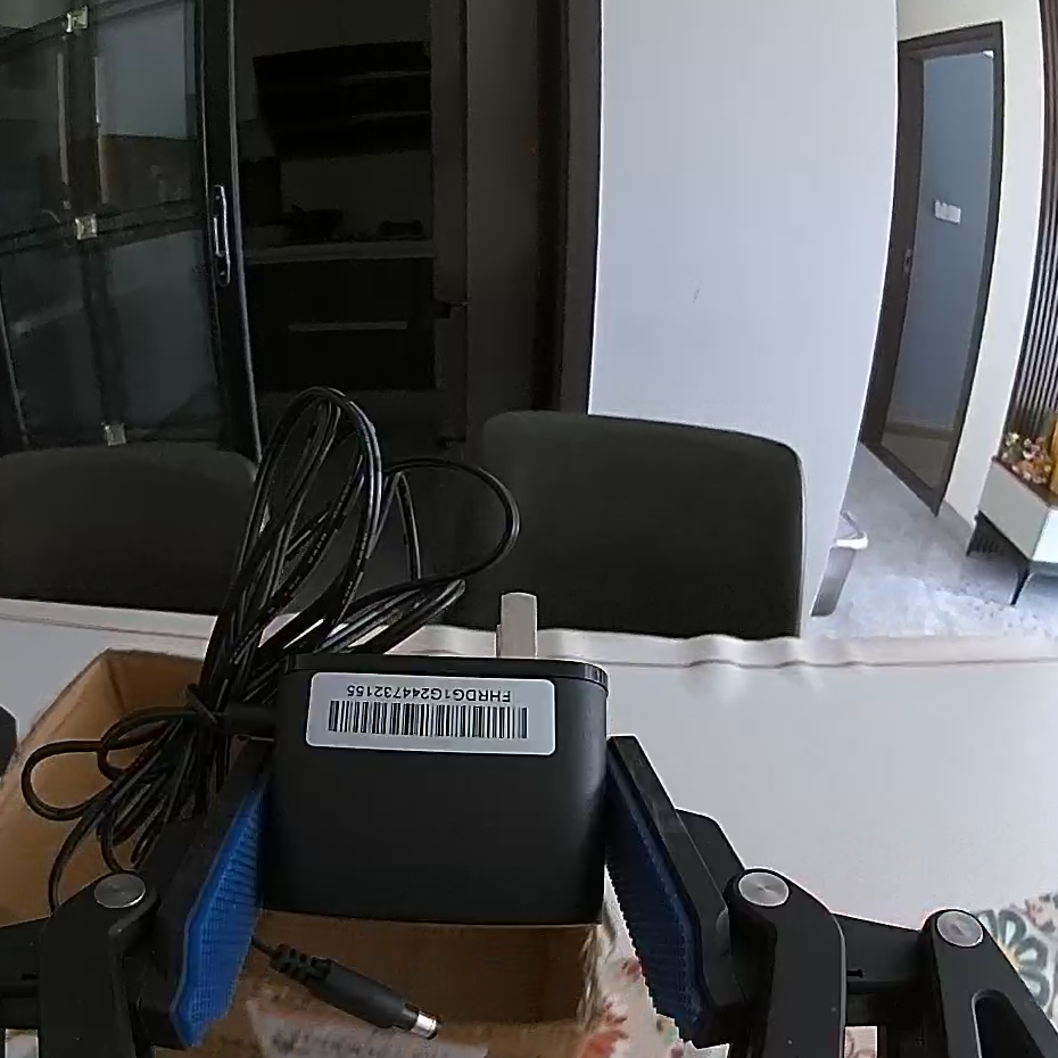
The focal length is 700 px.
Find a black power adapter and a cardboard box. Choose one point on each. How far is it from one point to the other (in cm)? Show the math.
Black power adapter: pixel (431, 788), depth: about 10.0 cm
Cardboard box: pixel (324, 1051), depth: about 19.7 cm
Gap across the image: about 13.7 cm
Depth gap = 19.7 - 10.0 = 9.7 cm
Straight-line distance = sqrt(gap across the image^2 + depth gap^2) = sqrt(13.7^2 + 9.7^2) = 16.8 cm
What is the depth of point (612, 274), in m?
1.179
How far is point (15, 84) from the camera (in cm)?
109.0
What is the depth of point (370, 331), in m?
3.131
